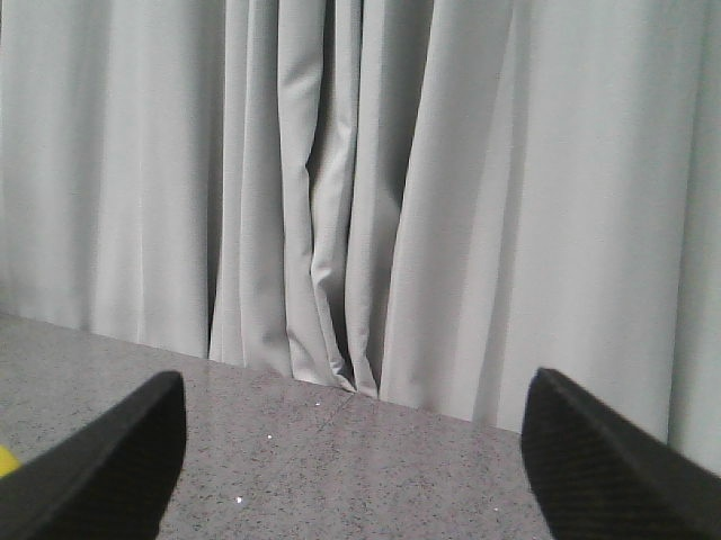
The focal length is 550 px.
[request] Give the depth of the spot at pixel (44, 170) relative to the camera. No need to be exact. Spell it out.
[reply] Twenty-nine inches.
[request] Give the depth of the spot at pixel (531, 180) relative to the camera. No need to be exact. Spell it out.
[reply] Twenty-three inches.
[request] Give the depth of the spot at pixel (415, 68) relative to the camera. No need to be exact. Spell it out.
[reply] Twenty-three inches.
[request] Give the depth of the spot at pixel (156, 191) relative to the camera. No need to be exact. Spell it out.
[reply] Twenty-seven inches.
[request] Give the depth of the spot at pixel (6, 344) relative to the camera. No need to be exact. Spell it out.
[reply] Twenty-seven inches.
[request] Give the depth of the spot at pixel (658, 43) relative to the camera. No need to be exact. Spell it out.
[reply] Twenty inches.
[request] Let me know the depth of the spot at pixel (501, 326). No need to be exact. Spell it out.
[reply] Twenty-four inches.
